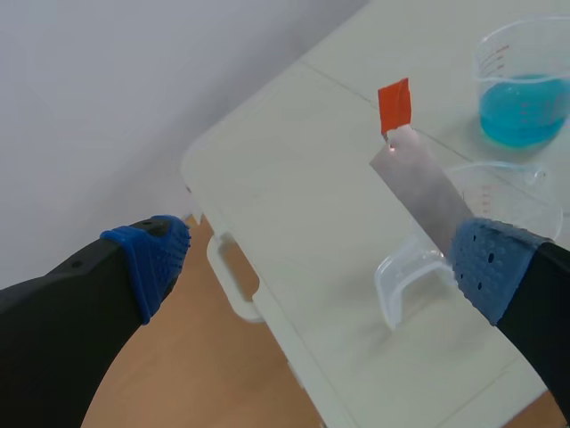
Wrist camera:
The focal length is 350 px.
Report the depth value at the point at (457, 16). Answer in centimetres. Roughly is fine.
50 cm
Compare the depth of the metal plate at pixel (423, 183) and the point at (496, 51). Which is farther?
The point at (496, 51)
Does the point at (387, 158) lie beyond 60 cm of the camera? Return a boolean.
False
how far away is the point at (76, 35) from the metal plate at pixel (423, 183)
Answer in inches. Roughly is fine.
23 in
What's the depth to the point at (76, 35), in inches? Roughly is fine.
21 in
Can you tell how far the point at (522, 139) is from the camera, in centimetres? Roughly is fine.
34 cm
